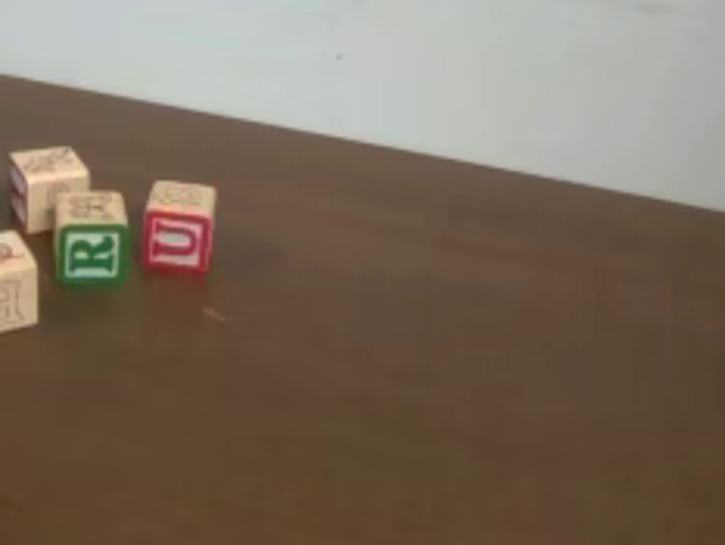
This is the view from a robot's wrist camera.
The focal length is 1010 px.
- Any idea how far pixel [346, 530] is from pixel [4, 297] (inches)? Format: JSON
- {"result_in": 6.6}
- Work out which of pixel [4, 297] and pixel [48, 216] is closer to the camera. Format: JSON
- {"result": "pixel [4, 297]"}
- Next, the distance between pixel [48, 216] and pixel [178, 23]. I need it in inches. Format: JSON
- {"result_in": 7.3}
